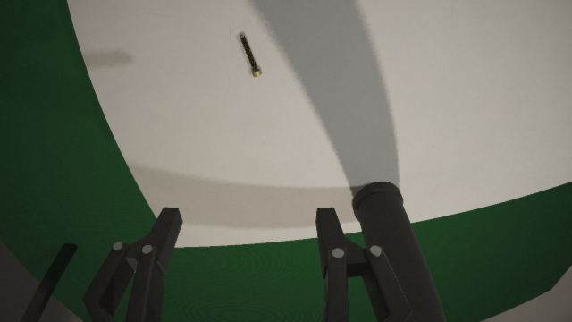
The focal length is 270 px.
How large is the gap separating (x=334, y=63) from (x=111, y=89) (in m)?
0.332

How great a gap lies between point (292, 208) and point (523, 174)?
501 millimetres

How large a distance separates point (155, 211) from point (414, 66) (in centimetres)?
51.0

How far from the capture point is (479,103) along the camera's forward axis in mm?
356

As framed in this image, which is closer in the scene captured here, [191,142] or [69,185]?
[191,142]

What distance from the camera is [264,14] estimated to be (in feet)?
0.996

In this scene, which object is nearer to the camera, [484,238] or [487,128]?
[487,128]

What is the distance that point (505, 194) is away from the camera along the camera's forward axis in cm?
46.1

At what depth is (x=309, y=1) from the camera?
0.294m

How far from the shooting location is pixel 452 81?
13.42 inches

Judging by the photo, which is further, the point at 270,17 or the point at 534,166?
the point at 534,166

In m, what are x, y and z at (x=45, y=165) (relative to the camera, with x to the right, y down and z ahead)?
(-1.914, 0.039, 1.589)

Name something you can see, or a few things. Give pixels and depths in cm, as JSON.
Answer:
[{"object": "bolt", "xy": [250, 57], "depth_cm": 32.5}]

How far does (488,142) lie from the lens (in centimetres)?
39.4

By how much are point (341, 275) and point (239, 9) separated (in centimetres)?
31.9

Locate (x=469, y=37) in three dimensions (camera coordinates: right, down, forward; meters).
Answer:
(0.262, -0.176, 0.302)

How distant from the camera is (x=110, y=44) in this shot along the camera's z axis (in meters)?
0.314

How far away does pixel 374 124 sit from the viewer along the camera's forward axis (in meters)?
0.384
